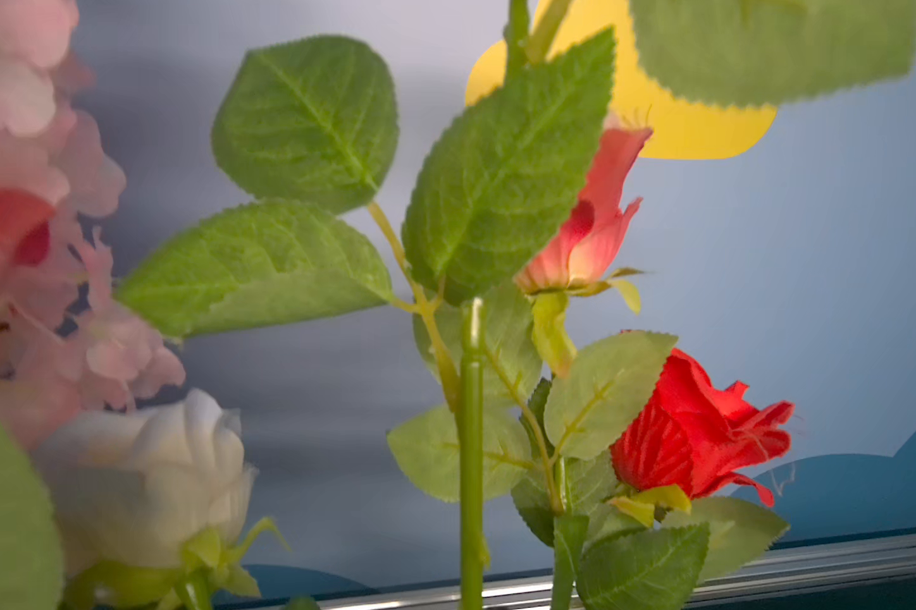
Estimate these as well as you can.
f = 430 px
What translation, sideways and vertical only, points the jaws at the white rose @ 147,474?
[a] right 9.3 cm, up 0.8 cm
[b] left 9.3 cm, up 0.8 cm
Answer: [b] left 9.3 cm, up 0.8 cm
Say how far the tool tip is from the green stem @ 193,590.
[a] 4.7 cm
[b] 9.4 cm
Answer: [b] 9.4 cm
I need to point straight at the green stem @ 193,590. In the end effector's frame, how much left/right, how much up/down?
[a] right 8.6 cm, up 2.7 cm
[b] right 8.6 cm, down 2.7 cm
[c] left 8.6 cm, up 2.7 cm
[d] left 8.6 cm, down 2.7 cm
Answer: [d] left 8.6 cm, down 2.7 cm
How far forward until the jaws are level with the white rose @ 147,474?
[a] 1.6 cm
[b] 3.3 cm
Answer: [b] 3.3 cm
